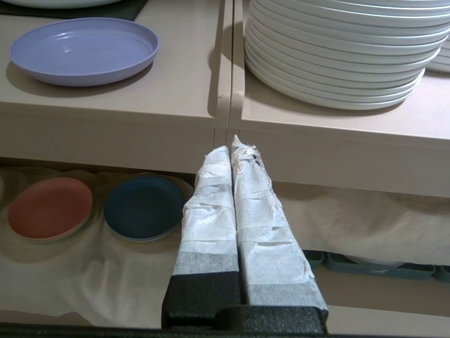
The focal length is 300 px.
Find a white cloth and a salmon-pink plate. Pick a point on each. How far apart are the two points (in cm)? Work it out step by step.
White cloth: at (94, 275), depth ≈ 66.9 cm
Salmon-pink plate: at (51, 208), depth ≈ 74.0 cm
Gap across the image ≈ 19.4 cm
Depth gap = 74.0 − 66.9 = 7.1 cm
Total distance = √(gap across the image² + depth gap²) = √(19.4² + 7.1²) = 20.7 cm
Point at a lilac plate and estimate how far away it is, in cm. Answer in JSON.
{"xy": [90, 50], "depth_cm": 43.7}
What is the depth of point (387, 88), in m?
0.348
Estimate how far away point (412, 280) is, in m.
0.753
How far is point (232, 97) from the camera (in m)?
0.335
